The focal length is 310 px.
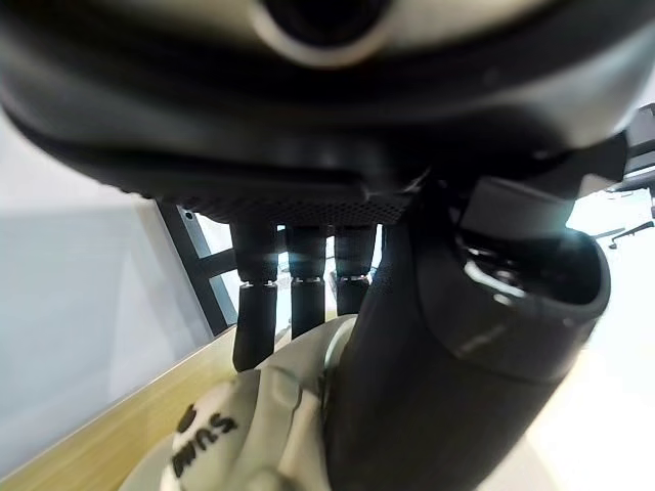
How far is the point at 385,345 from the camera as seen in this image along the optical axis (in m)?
0.06

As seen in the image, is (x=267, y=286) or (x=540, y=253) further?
(x=267, y=286)

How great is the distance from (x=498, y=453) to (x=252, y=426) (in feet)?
0.19

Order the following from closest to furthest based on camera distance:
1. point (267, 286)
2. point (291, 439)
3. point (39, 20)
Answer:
point (39, 20) → point (291, 439) → point (267, 286)

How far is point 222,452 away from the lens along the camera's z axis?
7.5cm

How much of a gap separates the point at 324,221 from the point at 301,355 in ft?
0.14

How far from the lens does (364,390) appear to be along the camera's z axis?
0.229 feet

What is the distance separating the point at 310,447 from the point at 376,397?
0.087 ft

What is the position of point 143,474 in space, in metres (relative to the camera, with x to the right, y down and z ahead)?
(-0.053, 0.057, 0.083)

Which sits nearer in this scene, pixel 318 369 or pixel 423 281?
pixel 423 281

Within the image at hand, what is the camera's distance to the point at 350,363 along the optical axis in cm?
7.5

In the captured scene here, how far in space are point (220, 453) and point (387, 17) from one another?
0.09 metres

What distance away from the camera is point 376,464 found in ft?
0.23

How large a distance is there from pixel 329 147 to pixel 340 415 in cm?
6.3

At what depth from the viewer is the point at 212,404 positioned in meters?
0.08

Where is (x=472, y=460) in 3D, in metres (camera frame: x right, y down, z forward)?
(0.028, 0.042, 0.065)

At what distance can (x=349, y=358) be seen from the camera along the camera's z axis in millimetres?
77

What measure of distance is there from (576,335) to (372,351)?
0.04 metres

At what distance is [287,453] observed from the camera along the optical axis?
7.7cm

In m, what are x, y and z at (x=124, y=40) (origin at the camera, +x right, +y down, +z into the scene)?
(-0.027, -0.028, 0.038)

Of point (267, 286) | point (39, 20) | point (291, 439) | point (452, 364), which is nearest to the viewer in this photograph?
point (39, 20)

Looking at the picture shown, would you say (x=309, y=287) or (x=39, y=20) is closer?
(x=39, y=20)

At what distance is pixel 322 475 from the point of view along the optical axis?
0.254 feet
